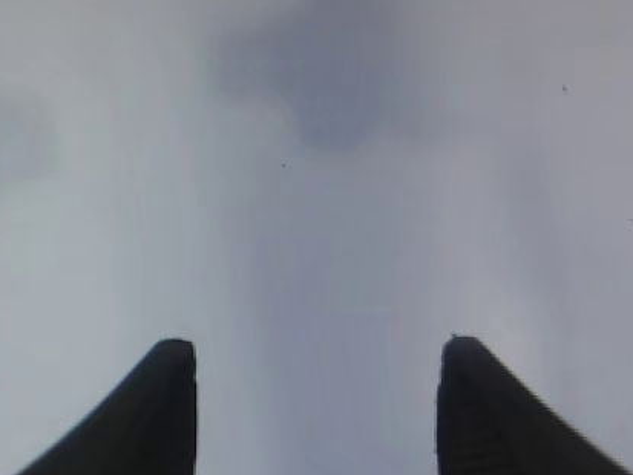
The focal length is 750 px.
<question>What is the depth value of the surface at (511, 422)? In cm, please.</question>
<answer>9.2</answer>
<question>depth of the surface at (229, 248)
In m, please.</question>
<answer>0.271</answer>
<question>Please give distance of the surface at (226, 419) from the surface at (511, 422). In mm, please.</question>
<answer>197</answer>
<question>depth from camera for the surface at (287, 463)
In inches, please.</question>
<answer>11.1</answer>
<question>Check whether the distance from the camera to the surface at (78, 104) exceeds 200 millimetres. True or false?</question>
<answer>True</answer>
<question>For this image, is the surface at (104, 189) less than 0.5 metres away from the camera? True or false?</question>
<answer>True</answer>
